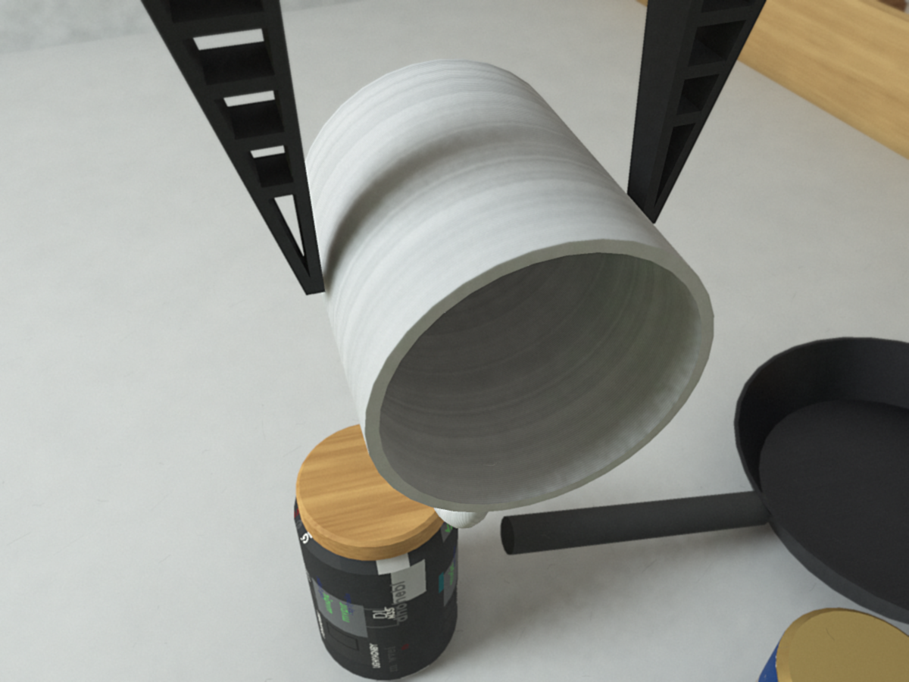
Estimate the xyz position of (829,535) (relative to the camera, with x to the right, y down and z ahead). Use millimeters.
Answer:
(247, 128, 521)

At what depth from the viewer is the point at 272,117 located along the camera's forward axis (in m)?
0.154

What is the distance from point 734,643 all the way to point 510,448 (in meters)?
0.340

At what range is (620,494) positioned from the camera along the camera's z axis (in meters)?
0.550

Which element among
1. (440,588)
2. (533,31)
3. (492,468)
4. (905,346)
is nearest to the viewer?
(492,468)

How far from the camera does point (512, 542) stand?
44.2 centimetres

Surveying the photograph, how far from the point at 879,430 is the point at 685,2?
526mm

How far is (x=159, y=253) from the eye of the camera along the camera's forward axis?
758 mm

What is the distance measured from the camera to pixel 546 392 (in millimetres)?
216

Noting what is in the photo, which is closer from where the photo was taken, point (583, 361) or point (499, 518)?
point (583, 361)

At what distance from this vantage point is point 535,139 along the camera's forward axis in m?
0.174

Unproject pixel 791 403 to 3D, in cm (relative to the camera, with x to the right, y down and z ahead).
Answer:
(25.6, 4.7, 60.0)

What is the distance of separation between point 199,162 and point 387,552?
64.8cm

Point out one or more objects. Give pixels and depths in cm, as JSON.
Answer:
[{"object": "mug", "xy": [524, 343], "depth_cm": 23.0}]

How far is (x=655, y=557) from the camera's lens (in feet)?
1.684

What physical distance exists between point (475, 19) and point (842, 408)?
850 mm

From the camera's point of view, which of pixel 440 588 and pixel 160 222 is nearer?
pixel 440 588

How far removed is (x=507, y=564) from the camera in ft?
1.671
